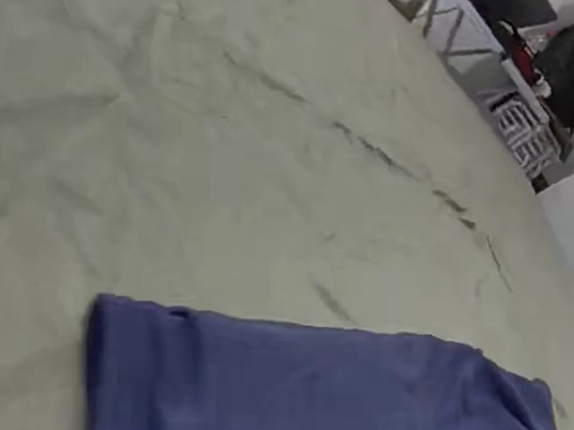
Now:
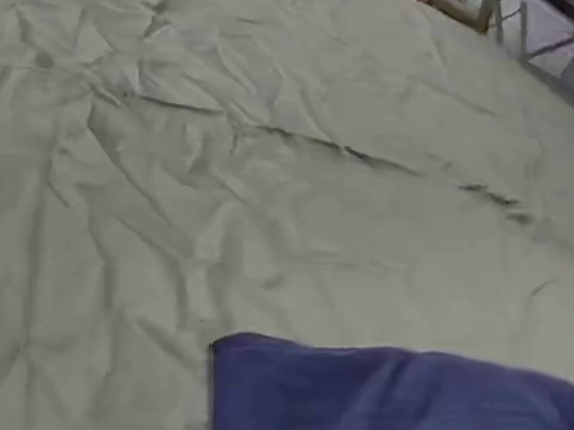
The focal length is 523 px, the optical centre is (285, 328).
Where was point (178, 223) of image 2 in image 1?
[298, 204]
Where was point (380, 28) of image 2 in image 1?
[363, 22]
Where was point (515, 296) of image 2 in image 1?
[464, 289]
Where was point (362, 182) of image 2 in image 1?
[382, 183]
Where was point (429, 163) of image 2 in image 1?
[412, 170]
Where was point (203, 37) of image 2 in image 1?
[265, 15]
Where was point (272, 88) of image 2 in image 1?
[318, 82]
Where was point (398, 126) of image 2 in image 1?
[390, 131]
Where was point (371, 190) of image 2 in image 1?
[387, 191]
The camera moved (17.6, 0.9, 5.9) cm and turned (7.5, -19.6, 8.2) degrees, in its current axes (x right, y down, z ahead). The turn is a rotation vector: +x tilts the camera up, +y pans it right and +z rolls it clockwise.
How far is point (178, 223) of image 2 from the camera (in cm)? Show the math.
Same point in image 1: (298, 204)
Lens distortion: small
Without the rotation = (298, 204) rotated by (-7.5, 19.6, -8.2) degrees = (469, 255)
Disparity in x = 469 − 178 = 291 px
Pixels from centre = 469 − 285 = 184 px
Depth = (focal length × move right − pixels from centre × move ahead) ÷ disparity = (523 × 17.6 − 184 × 5.9) ÷ 291 = (9204.8 − 1085.6) ÷ 291 = 8119.2 ÷ 291 = 27.9 cm
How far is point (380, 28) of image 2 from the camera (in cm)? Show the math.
Same point in image 1: (363, 22)
Lens distortion: too large to triangulate
Estimated depth ≈ 67.3 cm
